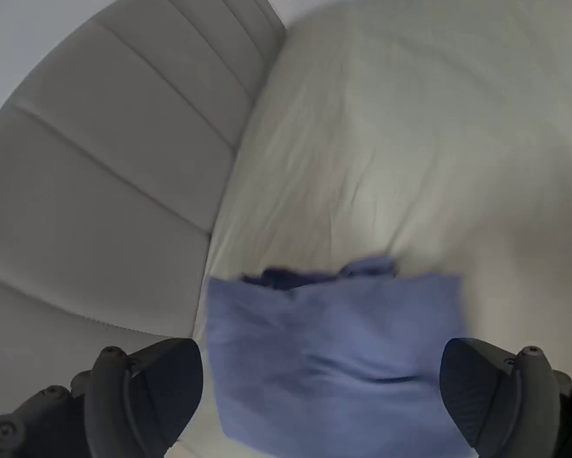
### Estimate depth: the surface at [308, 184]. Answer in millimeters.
321 mm

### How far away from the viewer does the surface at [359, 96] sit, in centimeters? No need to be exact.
34 cm

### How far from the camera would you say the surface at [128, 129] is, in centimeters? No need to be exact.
26 cm

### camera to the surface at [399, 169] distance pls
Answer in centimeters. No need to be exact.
26 cm

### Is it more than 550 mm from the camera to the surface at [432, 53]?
Nope

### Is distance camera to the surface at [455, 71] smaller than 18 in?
Yep

